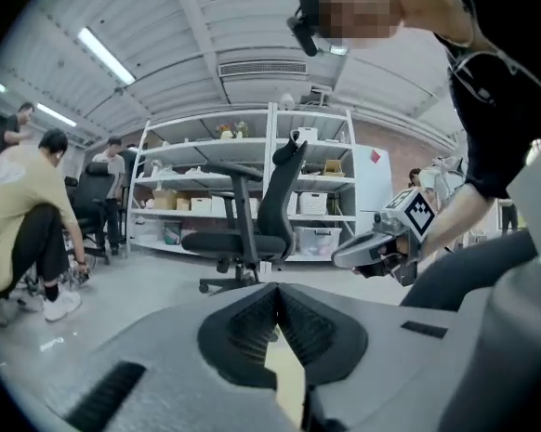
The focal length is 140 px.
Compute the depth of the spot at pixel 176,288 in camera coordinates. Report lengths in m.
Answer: 0.90 m
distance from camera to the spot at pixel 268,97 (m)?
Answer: 1.92 m
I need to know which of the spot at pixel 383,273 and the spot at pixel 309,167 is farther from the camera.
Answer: The spot at pixel 309,167
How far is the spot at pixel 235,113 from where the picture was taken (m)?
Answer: 1.51 m
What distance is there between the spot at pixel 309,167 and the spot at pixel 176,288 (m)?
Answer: 2.18 m
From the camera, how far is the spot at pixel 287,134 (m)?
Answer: 1.93 m
